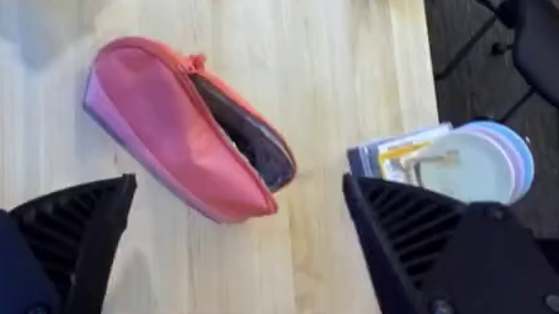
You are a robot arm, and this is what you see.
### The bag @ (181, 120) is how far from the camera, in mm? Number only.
432

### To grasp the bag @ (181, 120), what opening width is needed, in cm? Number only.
12

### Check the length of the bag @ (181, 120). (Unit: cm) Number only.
23

